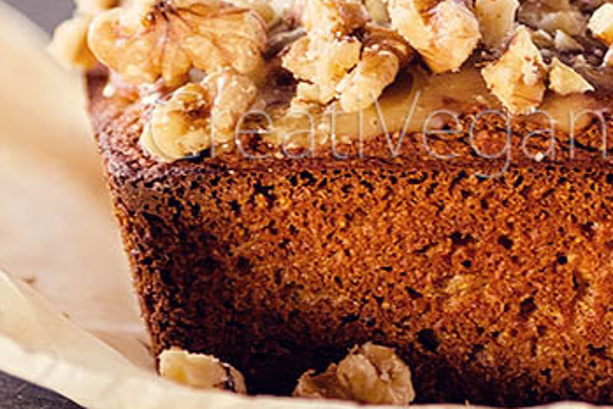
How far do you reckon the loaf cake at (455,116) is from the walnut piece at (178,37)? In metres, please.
0.035
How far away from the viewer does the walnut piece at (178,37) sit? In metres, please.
0.267
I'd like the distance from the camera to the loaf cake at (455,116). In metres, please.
0.263
